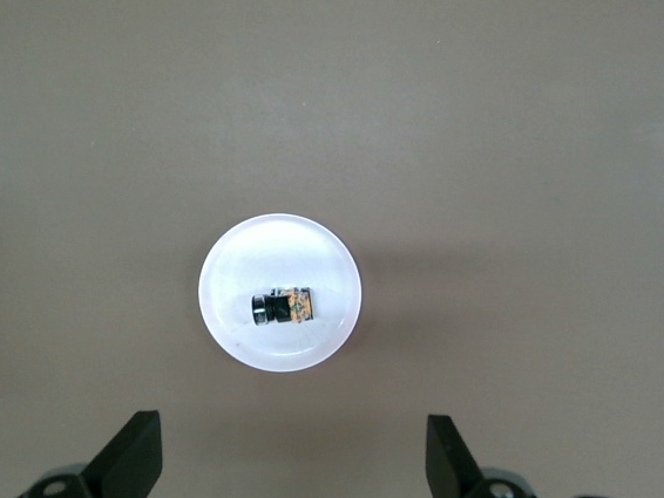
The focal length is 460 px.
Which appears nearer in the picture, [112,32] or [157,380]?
[112,32]

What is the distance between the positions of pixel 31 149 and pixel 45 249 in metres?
0.114

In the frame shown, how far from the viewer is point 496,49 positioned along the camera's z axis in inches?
19.69

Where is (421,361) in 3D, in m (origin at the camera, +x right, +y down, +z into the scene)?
(0.109, 0.137, 0.549)

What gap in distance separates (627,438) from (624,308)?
0.171m

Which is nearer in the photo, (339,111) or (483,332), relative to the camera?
(339,111)

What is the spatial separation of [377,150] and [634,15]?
0.311 metres

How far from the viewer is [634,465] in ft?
1.872

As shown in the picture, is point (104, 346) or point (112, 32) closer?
point (112, 32)

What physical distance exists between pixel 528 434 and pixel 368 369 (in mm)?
220

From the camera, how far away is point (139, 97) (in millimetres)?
503

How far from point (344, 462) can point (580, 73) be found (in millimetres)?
536

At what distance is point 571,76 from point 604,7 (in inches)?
3.03

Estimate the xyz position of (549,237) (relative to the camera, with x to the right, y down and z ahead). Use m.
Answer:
(0.254, -0.013, 0.530)

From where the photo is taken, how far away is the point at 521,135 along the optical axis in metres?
0.513

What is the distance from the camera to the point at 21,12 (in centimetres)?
48.9

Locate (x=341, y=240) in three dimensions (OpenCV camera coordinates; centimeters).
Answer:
(1.2, -0.9, 52.8)

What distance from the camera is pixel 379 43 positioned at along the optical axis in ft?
1.634

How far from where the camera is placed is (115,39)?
19.44 inches

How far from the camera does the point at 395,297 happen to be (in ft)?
1.764

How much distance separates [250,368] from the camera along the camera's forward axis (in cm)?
54.9
